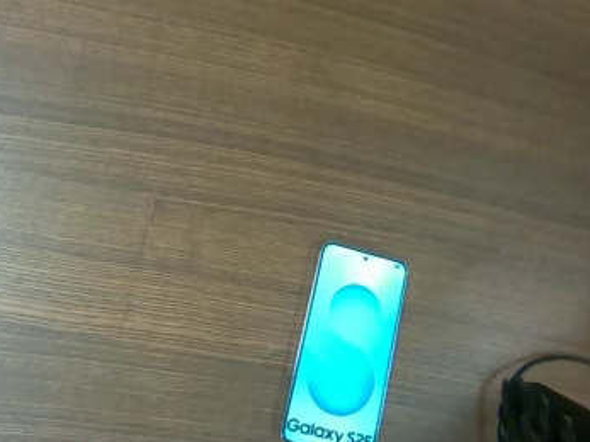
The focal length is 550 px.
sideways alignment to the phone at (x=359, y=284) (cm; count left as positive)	-8
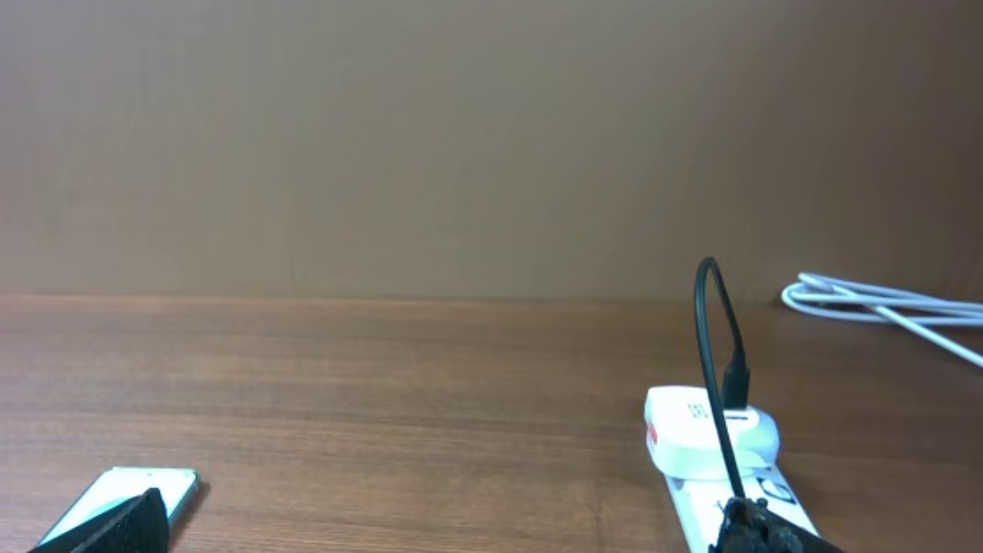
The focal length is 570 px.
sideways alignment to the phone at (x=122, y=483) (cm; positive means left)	21
